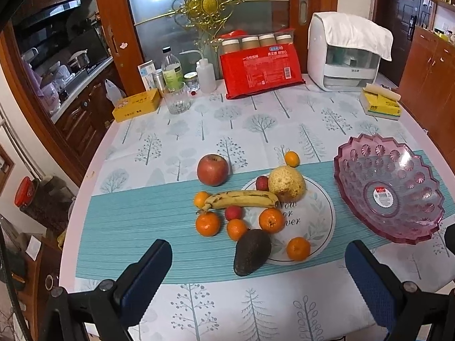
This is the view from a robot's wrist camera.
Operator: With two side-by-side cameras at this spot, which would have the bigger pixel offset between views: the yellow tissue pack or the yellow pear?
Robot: the yellow pear
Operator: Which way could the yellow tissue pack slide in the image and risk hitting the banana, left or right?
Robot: left
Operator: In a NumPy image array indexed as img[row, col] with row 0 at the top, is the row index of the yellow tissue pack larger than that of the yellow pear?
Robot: no
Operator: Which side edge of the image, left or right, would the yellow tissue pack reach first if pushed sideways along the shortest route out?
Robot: right
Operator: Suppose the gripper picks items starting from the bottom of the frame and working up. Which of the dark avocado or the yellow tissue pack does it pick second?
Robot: the yellow tissue pack
